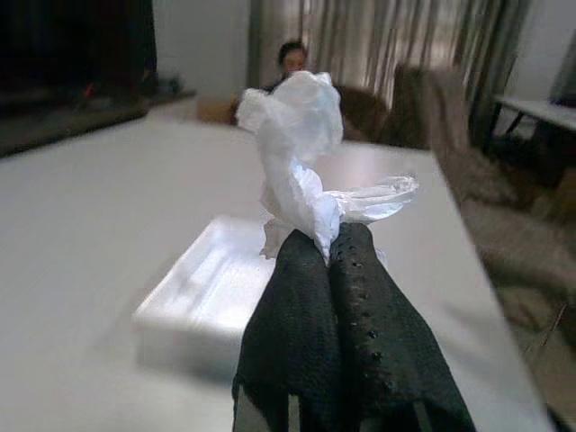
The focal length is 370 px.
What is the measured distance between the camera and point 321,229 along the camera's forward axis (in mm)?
87

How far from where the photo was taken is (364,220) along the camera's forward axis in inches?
4.57

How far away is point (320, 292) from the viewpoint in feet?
0.213

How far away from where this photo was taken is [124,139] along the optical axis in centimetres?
81.0

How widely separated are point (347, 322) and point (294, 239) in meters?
0.027

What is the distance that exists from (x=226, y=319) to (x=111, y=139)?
691 mm

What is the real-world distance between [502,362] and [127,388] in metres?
0.249

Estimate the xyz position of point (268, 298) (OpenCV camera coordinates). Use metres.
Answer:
(-0.004, 0.015, 0.066)

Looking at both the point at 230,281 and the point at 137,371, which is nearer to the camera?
the point at 137,371

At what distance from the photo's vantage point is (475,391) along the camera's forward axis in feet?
0.771

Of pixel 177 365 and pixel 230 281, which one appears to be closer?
pixel 177 365

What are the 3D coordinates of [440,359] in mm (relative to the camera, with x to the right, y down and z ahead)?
(24, 24, 60)

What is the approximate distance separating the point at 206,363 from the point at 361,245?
0.185 m

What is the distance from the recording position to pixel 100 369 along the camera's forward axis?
0.725 ft

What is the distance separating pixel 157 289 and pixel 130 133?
687mm

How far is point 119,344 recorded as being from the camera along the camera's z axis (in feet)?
0.781

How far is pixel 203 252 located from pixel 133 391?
0.403 ft

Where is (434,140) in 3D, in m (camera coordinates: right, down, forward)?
(0.382, -0.202, 0.991)

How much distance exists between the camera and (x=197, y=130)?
0.859 meters

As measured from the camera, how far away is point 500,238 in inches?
39.84
